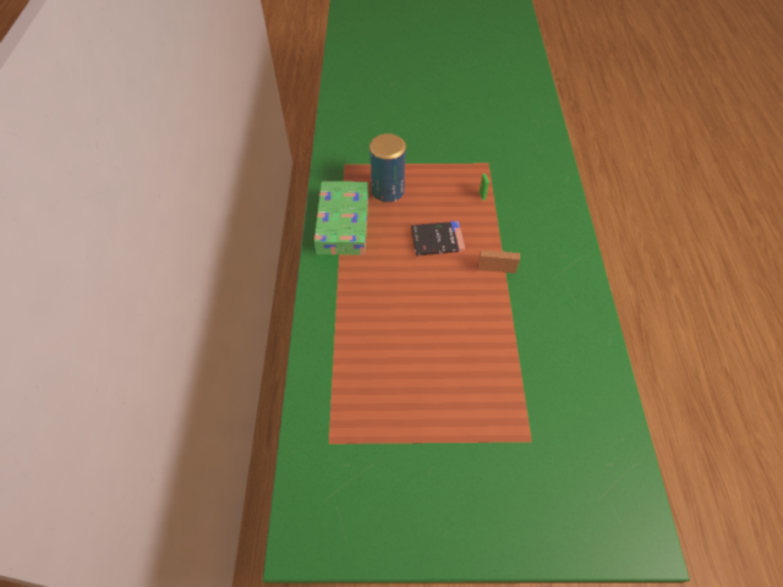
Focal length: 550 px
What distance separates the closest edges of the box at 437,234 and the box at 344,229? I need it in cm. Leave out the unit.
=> 8.5
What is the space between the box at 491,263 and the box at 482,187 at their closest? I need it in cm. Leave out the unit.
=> 15.9
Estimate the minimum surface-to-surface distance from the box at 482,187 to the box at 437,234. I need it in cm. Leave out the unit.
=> 8.1
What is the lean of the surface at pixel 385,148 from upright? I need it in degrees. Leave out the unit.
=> 89
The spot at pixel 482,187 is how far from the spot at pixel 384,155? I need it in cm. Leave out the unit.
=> 21.3
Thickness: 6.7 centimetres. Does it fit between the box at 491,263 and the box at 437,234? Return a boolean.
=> False
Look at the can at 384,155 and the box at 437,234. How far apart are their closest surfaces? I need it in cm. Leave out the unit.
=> 7.3
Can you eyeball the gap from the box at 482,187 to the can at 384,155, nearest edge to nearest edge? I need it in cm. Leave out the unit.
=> 14.9
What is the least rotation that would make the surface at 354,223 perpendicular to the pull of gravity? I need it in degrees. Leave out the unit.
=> 0
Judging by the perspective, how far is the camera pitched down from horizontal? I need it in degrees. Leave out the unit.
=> 56
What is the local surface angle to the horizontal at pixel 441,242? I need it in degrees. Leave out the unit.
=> 0
